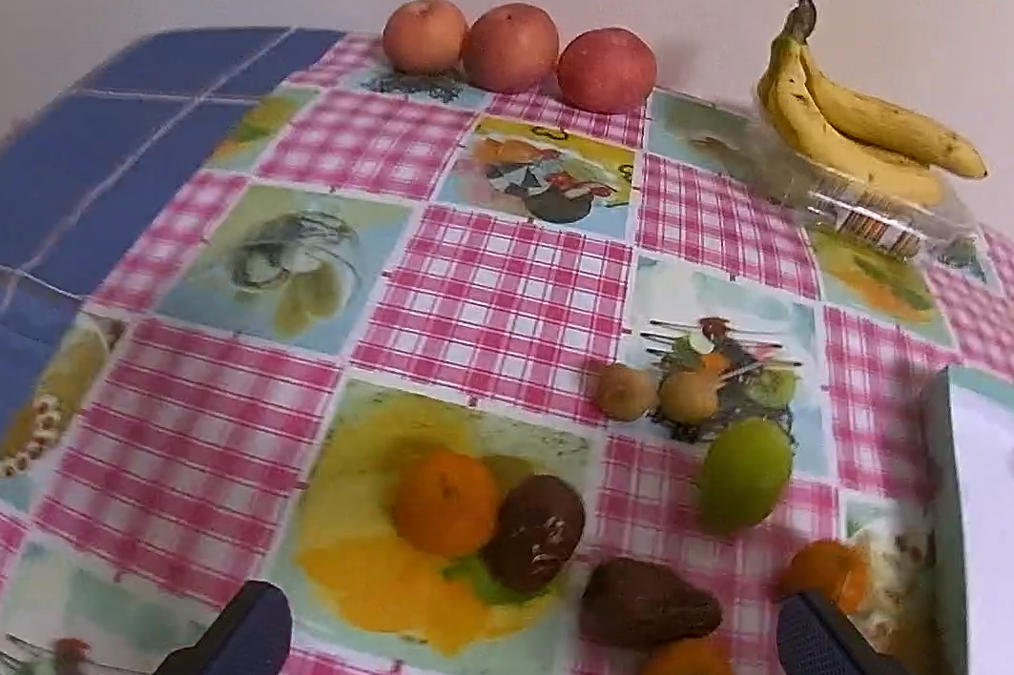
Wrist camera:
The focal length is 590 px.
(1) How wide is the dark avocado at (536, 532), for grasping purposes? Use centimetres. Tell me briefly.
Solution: Probably around 3.1 centimetres.
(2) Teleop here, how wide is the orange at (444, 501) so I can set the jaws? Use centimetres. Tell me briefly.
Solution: 3.8 centimetres or so.
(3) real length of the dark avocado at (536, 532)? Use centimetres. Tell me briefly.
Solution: Estimated 4.6 centimetres.
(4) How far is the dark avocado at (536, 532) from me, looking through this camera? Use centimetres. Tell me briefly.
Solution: I'd estimate 20.3 centimetres.
